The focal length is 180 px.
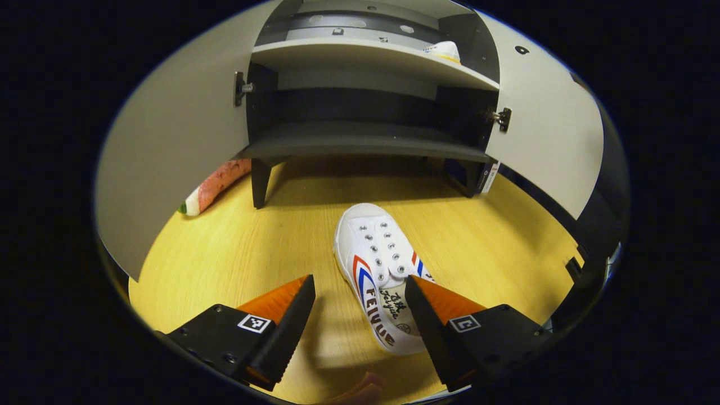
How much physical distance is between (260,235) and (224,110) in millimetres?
202

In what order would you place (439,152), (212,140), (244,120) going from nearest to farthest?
(212,140) < (244,120) < (439,152)

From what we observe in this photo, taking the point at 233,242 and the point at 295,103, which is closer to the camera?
the point at 233,242

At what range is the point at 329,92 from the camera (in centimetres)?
37.8

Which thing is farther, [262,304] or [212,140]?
[212,140]

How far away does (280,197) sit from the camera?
0.320 meters

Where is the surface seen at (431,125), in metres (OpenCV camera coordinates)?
(0.231, -0.288, 0.486)

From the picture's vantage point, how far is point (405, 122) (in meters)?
0.469

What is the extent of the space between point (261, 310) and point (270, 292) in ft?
0.084

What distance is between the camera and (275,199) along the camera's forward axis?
1.029 feet

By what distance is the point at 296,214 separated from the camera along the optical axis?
286mm

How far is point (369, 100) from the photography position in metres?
0.411

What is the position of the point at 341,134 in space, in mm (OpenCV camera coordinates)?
(-30, -136, 278)

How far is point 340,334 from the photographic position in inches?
5.36

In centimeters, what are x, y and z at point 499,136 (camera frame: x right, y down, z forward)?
(27.7, -15.3, 24.7)

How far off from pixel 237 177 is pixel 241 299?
30.7cm

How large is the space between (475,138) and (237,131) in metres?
0.452

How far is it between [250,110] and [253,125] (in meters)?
0.039

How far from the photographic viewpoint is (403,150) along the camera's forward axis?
0.816ft

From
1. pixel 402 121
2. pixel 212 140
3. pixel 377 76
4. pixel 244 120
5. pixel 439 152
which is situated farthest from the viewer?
pixel 402 121

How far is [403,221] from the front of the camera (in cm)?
29.1

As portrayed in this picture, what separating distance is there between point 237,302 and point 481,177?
539mm
